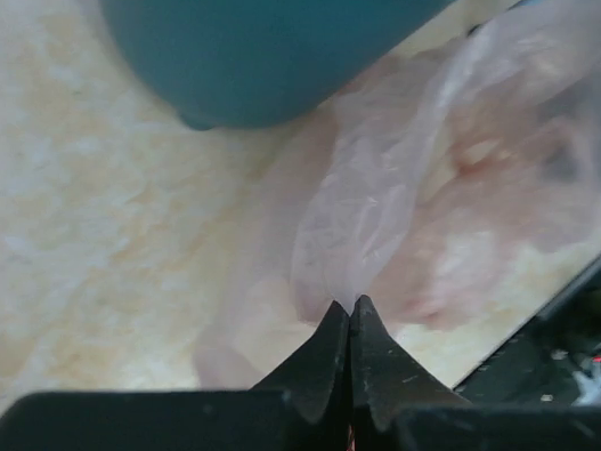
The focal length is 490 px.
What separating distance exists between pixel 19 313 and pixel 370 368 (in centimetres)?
35.4

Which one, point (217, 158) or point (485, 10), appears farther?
point (485, 10)

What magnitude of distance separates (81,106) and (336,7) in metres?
0.265

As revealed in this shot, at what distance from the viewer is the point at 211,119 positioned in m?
0.403

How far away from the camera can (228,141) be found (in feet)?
1.468

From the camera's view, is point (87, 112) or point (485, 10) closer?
point (87, 112)

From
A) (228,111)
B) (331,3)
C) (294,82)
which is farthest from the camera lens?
(228,111)

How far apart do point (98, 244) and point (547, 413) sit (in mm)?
402

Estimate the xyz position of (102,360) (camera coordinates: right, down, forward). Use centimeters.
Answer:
(-14.7, 10.1, 38.2)

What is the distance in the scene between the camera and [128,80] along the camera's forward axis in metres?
0.425

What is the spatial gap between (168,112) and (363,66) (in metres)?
0.187

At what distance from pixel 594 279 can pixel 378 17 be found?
50.9 centimetres

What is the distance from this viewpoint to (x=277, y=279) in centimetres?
43.2

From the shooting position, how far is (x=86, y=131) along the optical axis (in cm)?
40.6

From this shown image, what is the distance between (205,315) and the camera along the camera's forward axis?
0.415 m

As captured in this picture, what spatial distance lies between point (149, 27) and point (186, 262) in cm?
18.3

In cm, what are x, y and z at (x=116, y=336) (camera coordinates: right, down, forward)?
(-13.9, 8.5, 38.8)

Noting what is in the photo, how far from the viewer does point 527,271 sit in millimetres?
550

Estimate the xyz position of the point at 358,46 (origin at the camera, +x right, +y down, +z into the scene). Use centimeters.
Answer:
(3.2, -9.6, 26.7)

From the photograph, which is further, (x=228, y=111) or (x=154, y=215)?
(x=154, y=215)

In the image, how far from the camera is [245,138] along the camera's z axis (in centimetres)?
45.3

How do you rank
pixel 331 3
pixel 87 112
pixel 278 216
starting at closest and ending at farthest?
pixel 331 3
pixel 87 112
pixel 278 216

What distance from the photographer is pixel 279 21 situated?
24.0 cm
